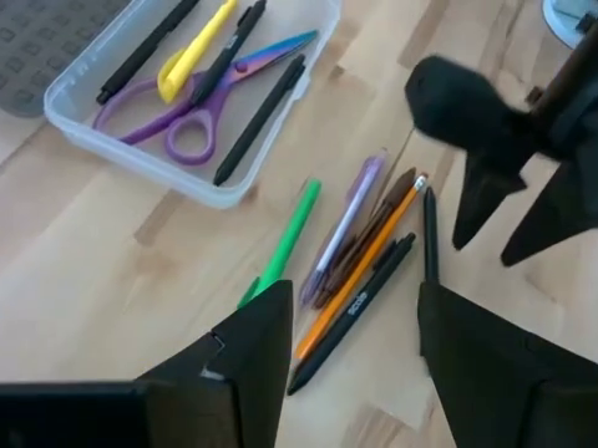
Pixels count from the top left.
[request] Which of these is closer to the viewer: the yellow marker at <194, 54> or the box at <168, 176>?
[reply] The box
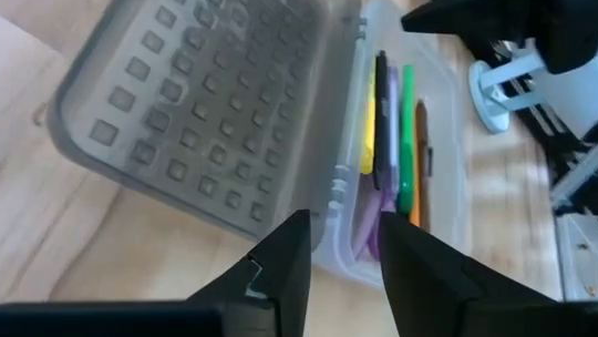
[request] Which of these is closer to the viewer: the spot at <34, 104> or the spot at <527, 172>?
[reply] The spot at <34, 104>
